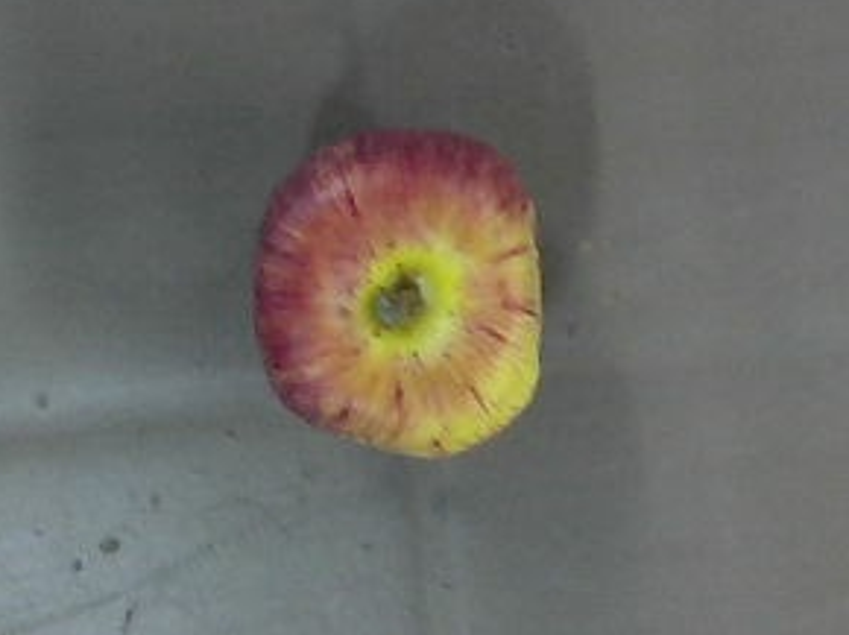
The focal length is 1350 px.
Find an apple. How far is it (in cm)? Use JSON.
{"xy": [399, 238], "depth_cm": 27.1}
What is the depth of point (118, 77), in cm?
32.5
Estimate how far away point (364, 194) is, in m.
0.271
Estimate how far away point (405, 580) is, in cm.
33.6
